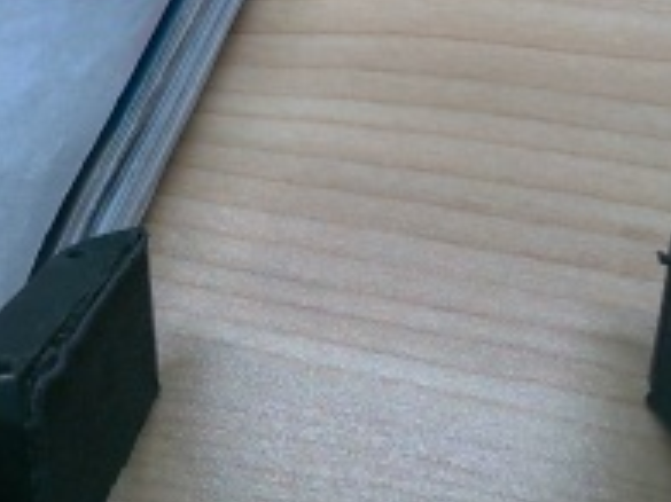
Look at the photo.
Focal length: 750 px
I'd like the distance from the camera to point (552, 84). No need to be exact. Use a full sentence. Along the camera's viewing axis, point (552, 84) is 13 centimeters out.
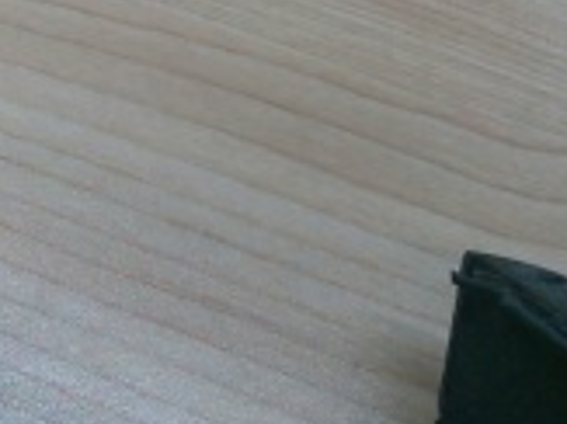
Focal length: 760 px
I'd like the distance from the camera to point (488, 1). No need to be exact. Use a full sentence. Along the camera's viewing axis, point (488, 1) is 16 centimeters out.
